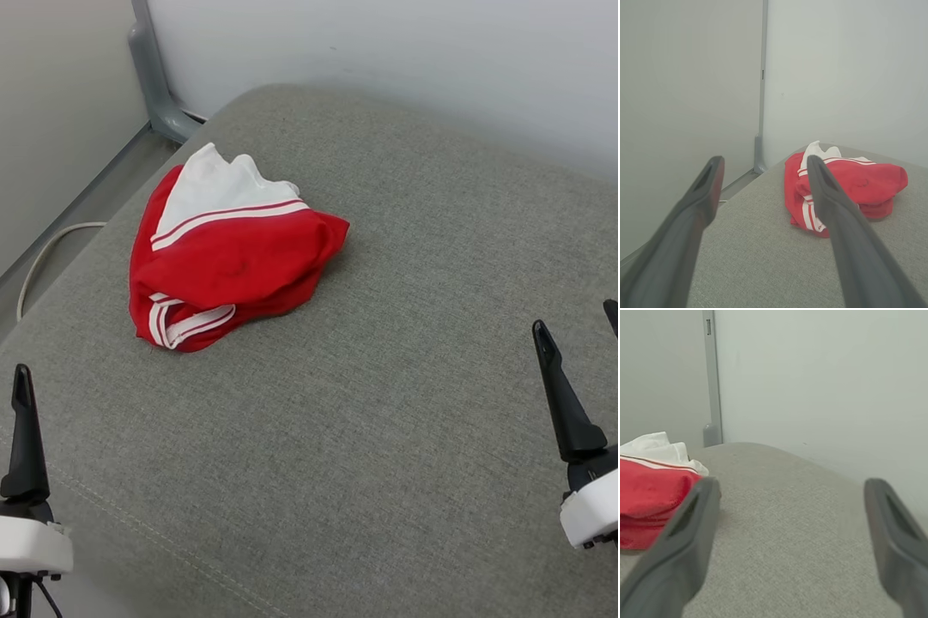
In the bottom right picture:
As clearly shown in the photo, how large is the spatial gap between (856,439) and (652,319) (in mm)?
527

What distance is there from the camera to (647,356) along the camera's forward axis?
2.788 feet

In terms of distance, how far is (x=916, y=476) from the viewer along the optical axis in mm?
595

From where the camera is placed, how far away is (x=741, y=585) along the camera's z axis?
0.317m

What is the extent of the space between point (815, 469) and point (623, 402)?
52.6 cm

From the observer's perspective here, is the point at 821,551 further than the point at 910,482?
No

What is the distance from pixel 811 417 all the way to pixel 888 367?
0.207 metres

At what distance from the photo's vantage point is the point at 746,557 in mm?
350

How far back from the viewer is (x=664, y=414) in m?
0.931

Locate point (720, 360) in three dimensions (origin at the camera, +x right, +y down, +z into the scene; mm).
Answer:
(-138, -272, 967)

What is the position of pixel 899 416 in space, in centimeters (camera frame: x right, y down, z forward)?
(20.5, -7.7, 59.3)

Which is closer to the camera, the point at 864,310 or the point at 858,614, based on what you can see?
the point at 858,614

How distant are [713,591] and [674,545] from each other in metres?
0.248

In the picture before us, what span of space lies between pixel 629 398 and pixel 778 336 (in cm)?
36.9

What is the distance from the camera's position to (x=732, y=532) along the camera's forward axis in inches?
15.21

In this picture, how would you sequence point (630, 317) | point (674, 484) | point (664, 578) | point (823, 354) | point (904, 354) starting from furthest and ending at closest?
point (630, 317), point (823, 354), point (904, 354), point (674, 484), point (664, 578)

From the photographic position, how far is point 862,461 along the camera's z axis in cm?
67.7

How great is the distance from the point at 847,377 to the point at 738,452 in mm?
241

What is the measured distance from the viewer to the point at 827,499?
0.460 meters

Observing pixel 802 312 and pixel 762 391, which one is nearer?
pixel 802 312

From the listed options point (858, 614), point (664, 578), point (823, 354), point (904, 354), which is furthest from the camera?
point (823, 354)

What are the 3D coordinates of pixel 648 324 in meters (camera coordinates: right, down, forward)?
(-0.279, -0.312, 0.827)

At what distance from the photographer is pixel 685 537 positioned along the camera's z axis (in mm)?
84
